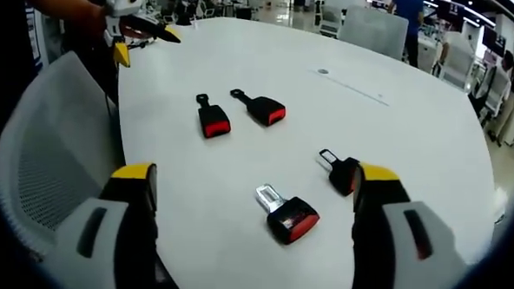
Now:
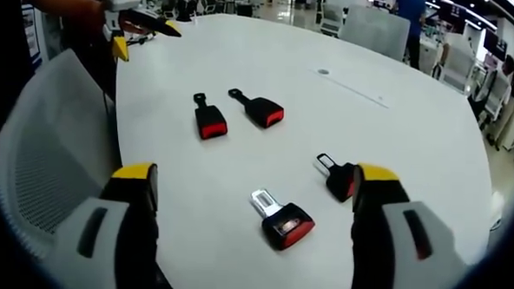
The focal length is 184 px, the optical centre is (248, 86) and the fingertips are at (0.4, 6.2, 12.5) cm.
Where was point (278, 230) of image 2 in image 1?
[284, 224]
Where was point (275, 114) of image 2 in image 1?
[277, 113]
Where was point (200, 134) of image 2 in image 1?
[204, 132]
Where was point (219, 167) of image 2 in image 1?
[222, 165]
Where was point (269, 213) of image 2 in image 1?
[274, 208]
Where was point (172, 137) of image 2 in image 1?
[175, 137]
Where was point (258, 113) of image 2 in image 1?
[260, 111]
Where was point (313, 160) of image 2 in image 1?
[316, 155]
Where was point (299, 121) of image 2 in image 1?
[301, 119]
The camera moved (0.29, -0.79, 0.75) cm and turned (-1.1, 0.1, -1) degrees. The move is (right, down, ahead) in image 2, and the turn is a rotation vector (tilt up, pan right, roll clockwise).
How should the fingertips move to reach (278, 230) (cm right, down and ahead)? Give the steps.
Same point in image 1: (284, 224)
Lens distortion: too large to triangulate
Depth: about 14.7 cm
Right of the camera: about 3.1 cm
Down from the camera: about 15.2 cm
Offset = (right, down, depth) - fingertips = (3.1, 15.2, 14.7) - (0.4, 6.2, 12.5) = (2.7, 9.0, 2.2) cm
Between the fingers? no
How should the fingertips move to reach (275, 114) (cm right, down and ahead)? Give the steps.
Same point in image 1: (277, 113)
Lens distortion: small
With the camera's turn undone = (277, 113) rotated by (1.1, -0.1, 1) degrees = (276, 110)
Shift in y = 110 - 114 = -4 px, too small to triangulate
Depth: about 33.6 cm
Right of the camera: about 5.0 cm
Down from the camera: about 5.4 cm
Offset = (right, down, depth) - fingertips = (5.0, 5.4, 33.6) - (0.4, 6.2, 12.5) = (4.6, -0.8, 21.1) cm
Between the fingers? no
